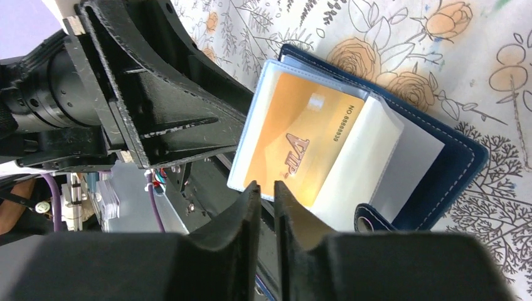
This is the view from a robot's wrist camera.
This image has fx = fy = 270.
Input: Find: distance between gripper tips and the yellowish card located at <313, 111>. Answer in cm. Just the number.
Output: 5.0
Input: Which way is the card holder located at <458, 163> from the fingertips, left or right, and how far in cm? Just the number. Count right as positive.
Output: 9.2
Input: distance from camera to the card holder located at <458, 163> in cm? Just the number.
Output: 12.9
